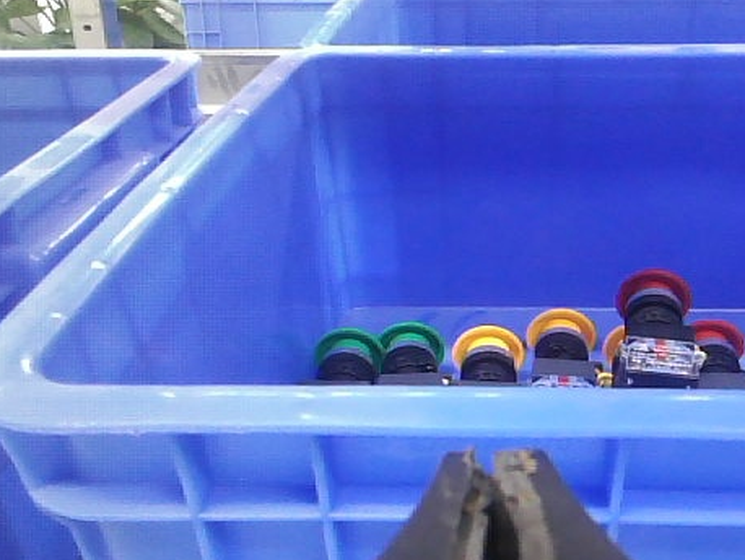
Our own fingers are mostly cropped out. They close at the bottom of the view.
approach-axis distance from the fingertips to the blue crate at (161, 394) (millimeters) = 58
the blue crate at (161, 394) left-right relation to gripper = left
